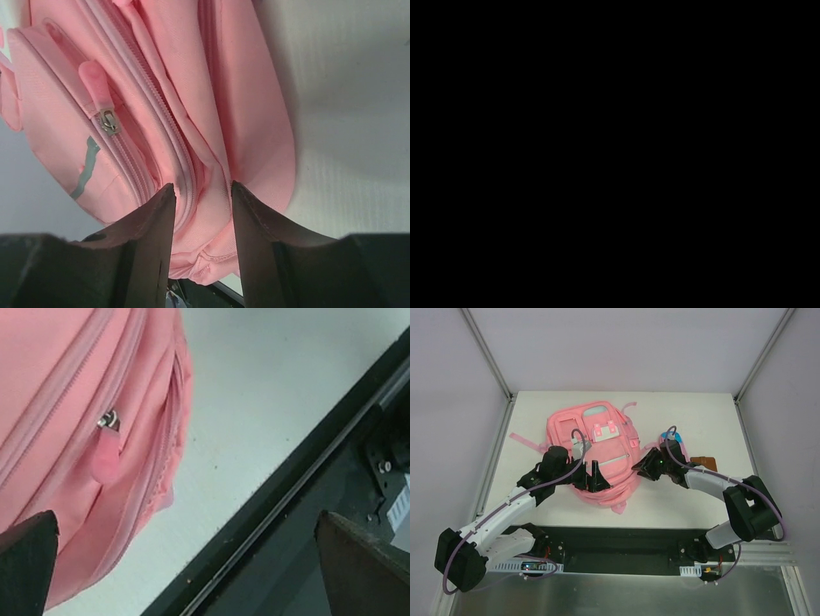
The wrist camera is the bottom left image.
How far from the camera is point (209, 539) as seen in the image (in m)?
0.347

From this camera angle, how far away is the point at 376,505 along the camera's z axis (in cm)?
47.7

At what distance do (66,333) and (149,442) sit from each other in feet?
0.240

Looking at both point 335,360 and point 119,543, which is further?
point 335,360

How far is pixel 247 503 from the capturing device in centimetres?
37.3

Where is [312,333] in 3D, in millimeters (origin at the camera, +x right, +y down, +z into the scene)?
(97, -116, 421)

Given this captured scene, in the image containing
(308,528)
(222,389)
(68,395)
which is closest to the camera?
(68,395)

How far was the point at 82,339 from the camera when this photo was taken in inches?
7.46

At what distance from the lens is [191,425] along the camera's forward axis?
335 millimetres

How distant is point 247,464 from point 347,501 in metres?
0.136

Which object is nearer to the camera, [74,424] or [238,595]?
[74,424]

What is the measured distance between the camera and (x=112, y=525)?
216 millimetres

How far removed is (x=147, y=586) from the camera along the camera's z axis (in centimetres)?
31.2

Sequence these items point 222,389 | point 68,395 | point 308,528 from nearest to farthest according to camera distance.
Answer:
point 68,395, point 222,389, point 308,528

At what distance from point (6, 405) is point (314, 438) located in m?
0.310

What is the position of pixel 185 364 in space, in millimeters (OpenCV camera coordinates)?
(-12, -54, 255)

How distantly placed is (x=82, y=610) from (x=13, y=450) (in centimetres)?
14.1

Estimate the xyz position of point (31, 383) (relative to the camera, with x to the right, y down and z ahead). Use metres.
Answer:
(-0.070, -0.031, 0.179)

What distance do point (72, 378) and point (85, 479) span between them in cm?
5.0

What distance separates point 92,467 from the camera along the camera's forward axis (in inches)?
8.31

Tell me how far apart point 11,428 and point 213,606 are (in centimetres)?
22.6

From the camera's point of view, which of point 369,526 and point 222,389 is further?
point 369,526

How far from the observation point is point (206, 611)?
34.3cm
